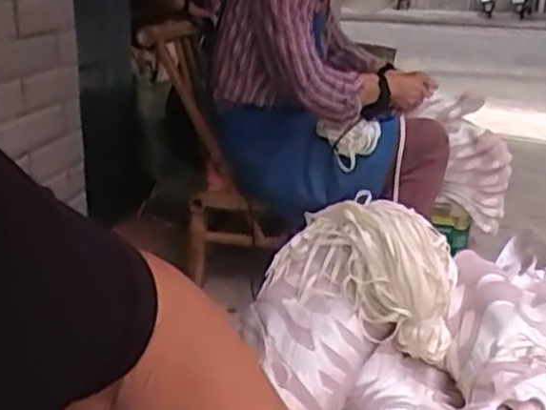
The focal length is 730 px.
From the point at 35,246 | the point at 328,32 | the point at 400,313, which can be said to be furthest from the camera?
the point at 328,32

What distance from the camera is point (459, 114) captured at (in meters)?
1.559

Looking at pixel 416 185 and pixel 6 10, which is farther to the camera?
pixel 416 185

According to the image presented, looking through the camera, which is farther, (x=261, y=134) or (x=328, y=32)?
(x=328, y=32)

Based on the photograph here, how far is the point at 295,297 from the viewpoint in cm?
115.4

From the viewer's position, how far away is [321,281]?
1154mm

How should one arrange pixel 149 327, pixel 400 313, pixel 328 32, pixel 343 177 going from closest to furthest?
pixel 149 327 → pixel 400 313 → pixel 343 177 → pixel 328 32

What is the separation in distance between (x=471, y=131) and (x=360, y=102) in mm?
292

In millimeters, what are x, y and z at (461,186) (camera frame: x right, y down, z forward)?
(411, -41, 1587)

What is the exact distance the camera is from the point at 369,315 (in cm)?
114.5

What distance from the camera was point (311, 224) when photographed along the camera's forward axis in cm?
117.7

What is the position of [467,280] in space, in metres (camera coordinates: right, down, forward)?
(0.313, 0.122, 1.173)

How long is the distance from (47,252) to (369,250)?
0.870 m

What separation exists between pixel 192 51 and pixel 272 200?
0.372 meters

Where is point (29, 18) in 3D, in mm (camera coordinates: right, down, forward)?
(-396, -302, 1201)

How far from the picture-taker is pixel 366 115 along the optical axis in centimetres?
149.3

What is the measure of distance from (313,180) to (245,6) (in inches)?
14.57

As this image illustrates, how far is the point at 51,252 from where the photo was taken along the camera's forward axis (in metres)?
0.285

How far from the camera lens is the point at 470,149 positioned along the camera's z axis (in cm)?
154.1

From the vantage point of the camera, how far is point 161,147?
1.921 metres

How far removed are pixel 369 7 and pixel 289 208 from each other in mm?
607

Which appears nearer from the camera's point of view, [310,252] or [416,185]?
[310,252]

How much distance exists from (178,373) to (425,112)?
1.330 meters
